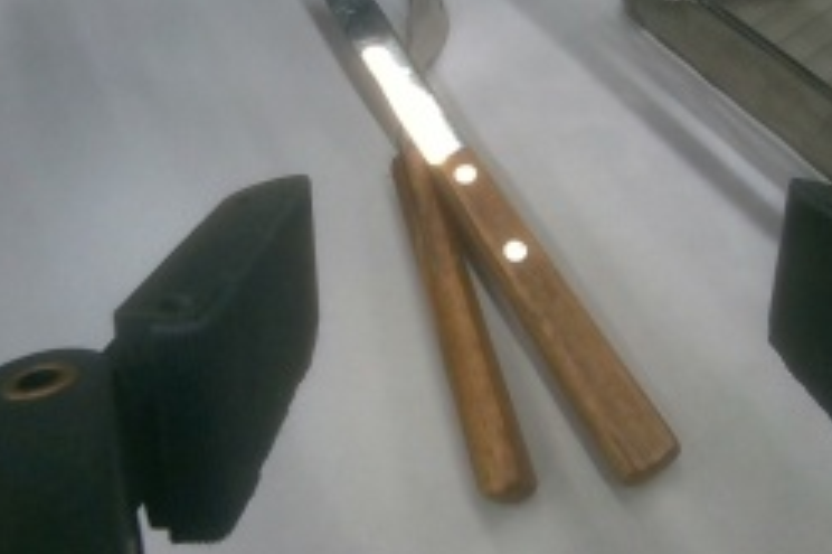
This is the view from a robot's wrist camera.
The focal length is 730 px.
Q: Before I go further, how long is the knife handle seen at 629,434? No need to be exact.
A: 4 in
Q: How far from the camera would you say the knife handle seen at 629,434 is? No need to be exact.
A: 6 in
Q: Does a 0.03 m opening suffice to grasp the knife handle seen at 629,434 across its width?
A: yes
